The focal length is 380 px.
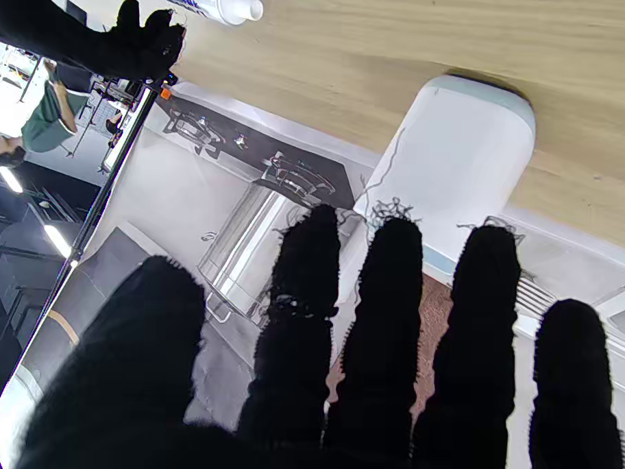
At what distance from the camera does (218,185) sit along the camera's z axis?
0.879 metres

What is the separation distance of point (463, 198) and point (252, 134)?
68.5cm

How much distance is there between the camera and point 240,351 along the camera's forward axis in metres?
0.694

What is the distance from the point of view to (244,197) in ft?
2.692

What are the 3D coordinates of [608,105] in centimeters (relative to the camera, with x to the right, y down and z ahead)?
(16.5, -7.2, 19.3)

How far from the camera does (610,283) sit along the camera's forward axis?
15.97 inches

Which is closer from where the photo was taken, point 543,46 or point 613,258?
point 543,46

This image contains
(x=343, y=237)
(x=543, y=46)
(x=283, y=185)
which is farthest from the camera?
(x=283, y=185)

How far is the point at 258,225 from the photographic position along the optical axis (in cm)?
76.2

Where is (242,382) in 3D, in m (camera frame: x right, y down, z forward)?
(-0.122, 0.263, 0.673)

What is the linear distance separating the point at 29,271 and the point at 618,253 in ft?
16.072

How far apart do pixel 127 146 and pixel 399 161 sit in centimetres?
103.7

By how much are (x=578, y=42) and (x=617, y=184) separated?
16.1 centimetres

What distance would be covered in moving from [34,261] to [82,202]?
3.056ft

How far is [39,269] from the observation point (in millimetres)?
4173

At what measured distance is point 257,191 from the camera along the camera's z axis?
2.614 feet

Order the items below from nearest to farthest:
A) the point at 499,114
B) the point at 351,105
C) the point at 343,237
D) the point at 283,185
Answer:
1. the point at 499,114
2. the point at 351,105
3. the point at 343,237
4. the point at 283,185

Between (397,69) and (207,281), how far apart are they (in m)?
0.612

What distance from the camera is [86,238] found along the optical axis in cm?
113.3

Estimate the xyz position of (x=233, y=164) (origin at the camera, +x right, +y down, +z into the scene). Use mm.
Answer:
(-172, -155, 869)

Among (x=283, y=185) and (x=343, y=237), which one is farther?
(x=283, y=185)

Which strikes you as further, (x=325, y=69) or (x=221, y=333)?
(x=221, y=333)

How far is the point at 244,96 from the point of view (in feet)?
2.635
